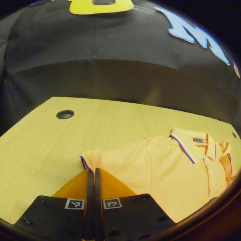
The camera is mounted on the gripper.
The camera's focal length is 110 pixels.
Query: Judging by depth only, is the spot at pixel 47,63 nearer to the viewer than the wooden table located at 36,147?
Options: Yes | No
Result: No
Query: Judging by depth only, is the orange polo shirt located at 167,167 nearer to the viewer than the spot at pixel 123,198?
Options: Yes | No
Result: No
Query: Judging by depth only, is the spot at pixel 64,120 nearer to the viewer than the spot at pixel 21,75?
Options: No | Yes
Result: Yes
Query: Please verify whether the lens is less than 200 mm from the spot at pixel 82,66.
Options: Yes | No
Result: No
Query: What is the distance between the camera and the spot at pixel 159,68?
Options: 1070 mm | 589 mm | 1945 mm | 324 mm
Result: 324 mm
